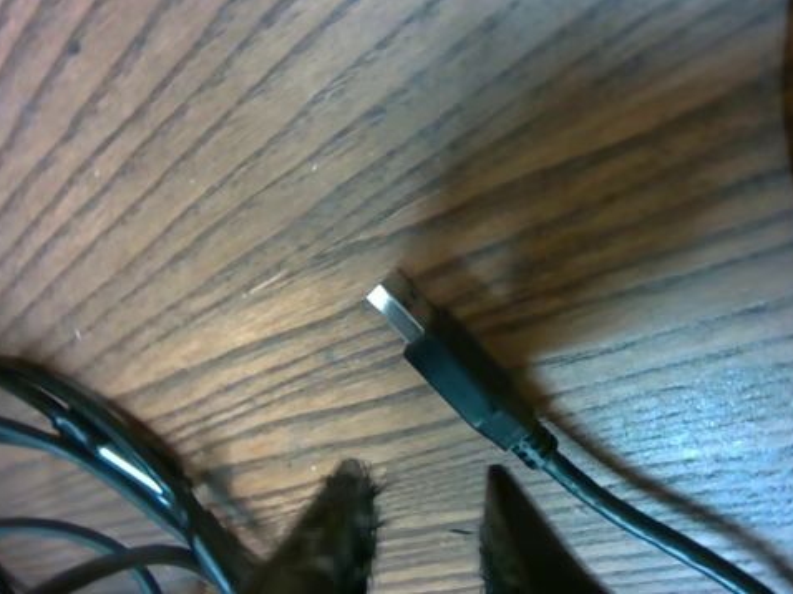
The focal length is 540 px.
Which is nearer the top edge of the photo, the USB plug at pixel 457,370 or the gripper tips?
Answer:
The USB plug at pixel 457,370.
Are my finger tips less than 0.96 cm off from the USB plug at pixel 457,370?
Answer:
No.
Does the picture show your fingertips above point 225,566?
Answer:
Yes.
